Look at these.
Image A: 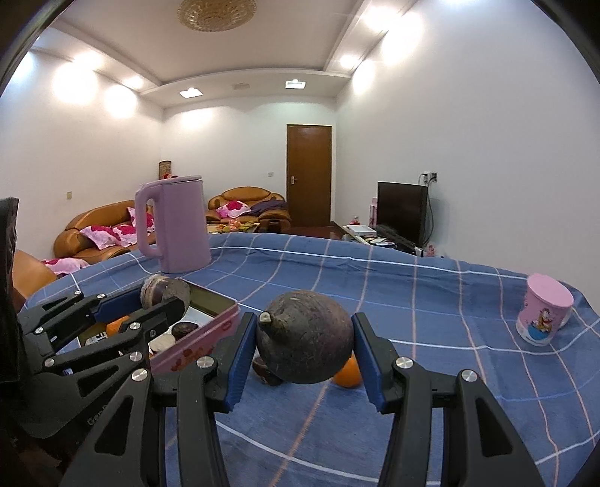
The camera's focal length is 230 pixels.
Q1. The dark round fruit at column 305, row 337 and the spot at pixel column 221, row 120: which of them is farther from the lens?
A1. spot at pixel column 221, row 120

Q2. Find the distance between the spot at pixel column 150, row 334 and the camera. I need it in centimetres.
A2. 11.3

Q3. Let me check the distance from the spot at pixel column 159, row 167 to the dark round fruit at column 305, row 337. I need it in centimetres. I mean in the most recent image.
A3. 498.4

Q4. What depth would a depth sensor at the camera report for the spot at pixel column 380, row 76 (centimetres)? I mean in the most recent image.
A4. 191.0

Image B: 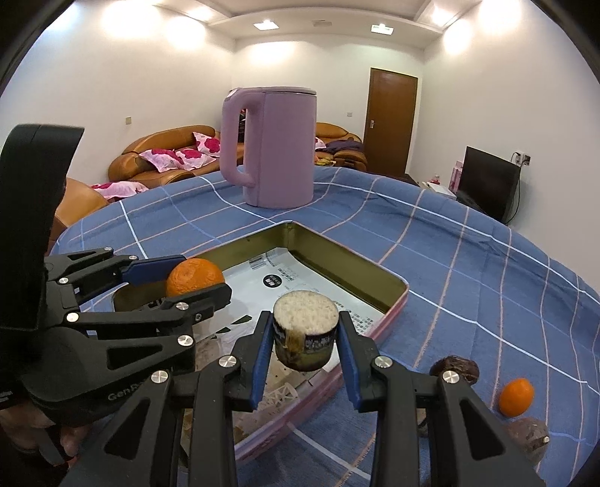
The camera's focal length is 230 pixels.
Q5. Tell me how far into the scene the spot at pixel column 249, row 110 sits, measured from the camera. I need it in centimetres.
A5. 30.5

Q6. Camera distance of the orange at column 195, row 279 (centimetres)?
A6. 14.6

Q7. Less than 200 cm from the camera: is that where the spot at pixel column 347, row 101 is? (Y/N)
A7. N

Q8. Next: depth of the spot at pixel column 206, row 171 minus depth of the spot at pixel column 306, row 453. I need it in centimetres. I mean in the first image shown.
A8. 382.5

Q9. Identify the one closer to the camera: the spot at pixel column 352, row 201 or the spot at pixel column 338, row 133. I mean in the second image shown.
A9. spot at pixel column 352, row 201

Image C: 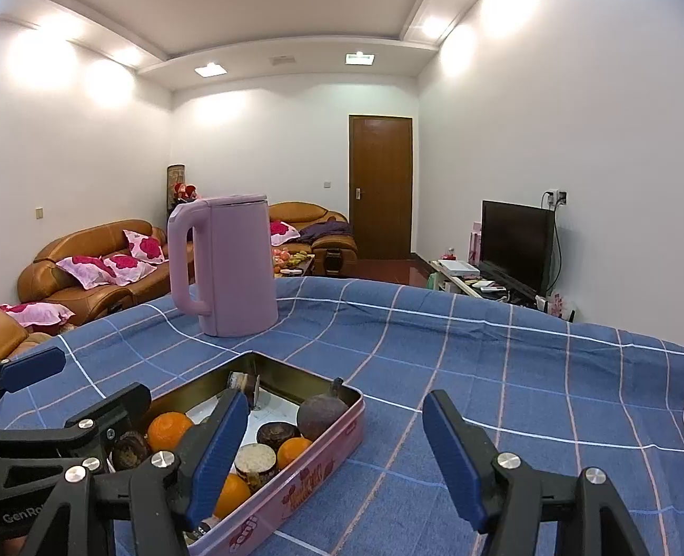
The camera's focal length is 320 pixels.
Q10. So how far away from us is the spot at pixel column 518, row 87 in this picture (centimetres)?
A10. 161.5

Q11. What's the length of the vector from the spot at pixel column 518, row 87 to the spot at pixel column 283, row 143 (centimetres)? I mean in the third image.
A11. 321.3

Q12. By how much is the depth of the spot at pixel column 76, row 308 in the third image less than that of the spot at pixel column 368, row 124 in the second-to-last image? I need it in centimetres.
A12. 201.8

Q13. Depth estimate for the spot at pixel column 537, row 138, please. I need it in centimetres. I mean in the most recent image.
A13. 153.6

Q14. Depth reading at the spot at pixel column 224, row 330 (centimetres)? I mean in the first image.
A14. 24.6

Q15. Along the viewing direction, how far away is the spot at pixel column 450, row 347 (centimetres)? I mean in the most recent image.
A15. 41.4

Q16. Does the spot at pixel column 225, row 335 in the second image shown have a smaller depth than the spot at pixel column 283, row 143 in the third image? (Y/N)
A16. Y

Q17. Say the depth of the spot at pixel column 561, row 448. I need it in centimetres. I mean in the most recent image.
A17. 22.6

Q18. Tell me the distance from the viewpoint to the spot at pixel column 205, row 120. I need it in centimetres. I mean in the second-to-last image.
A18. 310.2

